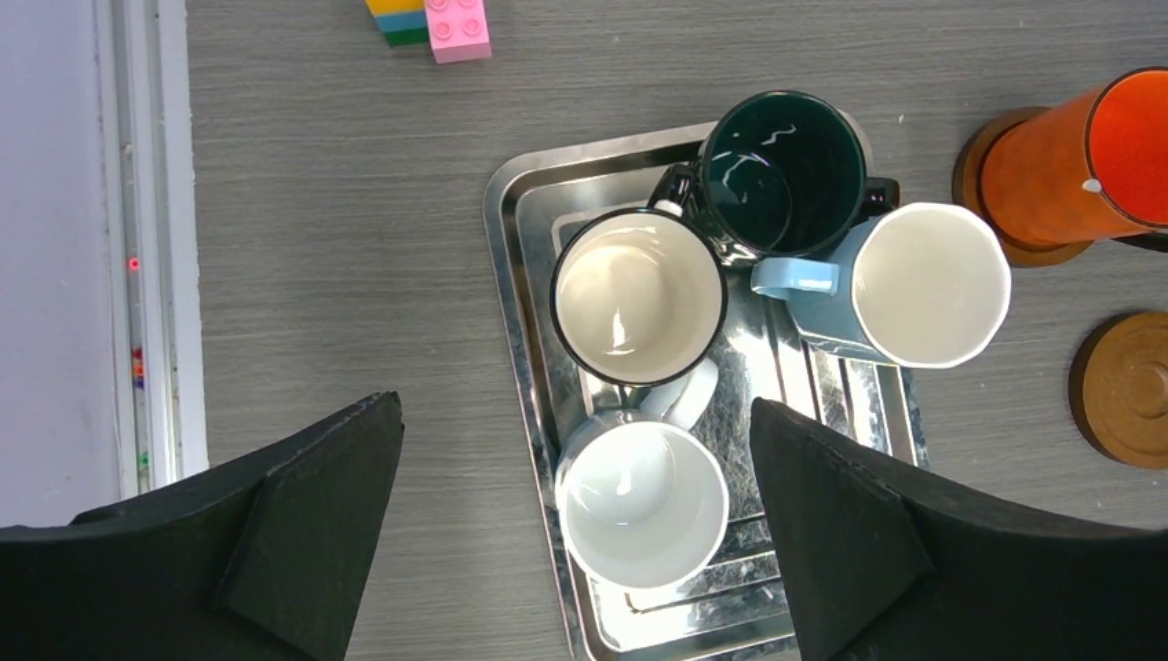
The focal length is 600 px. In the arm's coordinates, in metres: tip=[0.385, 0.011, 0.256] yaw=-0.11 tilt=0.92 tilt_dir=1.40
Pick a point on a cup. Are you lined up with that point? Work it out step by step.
Cup: pixel (642, 496)
Spot straight below the gripper: (551, 380)
Offset right in the picture ~ 0.059 m
Offset up in the picture ~ -0.075 m
Picture right, in the arm's axes = (cos(yaw), sin(yaw)) = (cos(-0.11), sin(-0.11)) = (0.994, -0.110)
Picture up, in the arm's axes = (-sin(yaw), cos(yaw)) = (0.110, 0.994)
Move = offset right * picture right + offset up * picture up = 0.059 * (0.994, -0.110) + (-0.075) * (0.110, 0.994) = (0.050, -0.081) m
Target = tip + move = (0.385, 0.011) + (0.050, -0.081) = (0.435, -0.070) m
Distance to move = sqrt(0.050**2 + (-0.081)**2) = 0.095 m
Lined up (within 0.02 m)? 0.095 >= 0.02, so no
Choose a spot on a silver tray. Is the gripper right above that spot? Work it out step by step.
Silver tray: pixel (719, 618)
Spot straight below the gripper: (551, 380)
Offset right in the picture ~ 0.113 m
Offset up in the picture ~ -0.162 m
Picture right, in the arm's axes = (cos(yaw), sin(yaw)) = (cos(-0.11), sin(-0.11)) = (0.994, -0.110)
Picture up, in the arm's axes = (-sin(yaw), cos(yaw)) = (0.110, 0.994)
Move = offset right * picture right + offset up * picture up = 0.113 * (0.994, -0.110) + (-0.162) * (0.110, 0.994) = (0.095, -0.173) m
Target = tip + move = (0.385, 0.011) + (0.095, -0.173) = (0.480, -0.162) m
Distance to move = sqrt(0.095**2 + (-0.173)**2) = 0.197 m
Lined up (within 0.02 m)? 0.197 >= 0.02, so no
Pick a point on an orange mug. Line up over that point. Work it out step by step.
Orange mug: pixel (1059, 175)
Spot straight below the gripper: (551, 380)
Offset right in the picture ~ 0.289 m
Offset up in the picture ~ 0.116 m
Picture right, in the arm's axes = (cos(yaw), sin(yaw)) = (cos(-0.11), sin(-0.11)) = (0.994, -0.110)
Picture up, in the arm's axes = (-sin(yaw), cos(yaw)) = (0.110, 0.994)
Move = offset right * picture right + offset up * picture up = 0.289 * (0.994, -0.110) + 0.116 * (0.110, 0.994) = (0.300, 0.084) m
Target = tip + move = (0.385, 0.011) + (0.300, 0.084) = (0.685, 0.095) m
Distance to move = sqrt(0.300**2 + 0.084**2) = 0.312 m
Lined up already (within 0.02 m)? 0.312 >= 0.02, so no
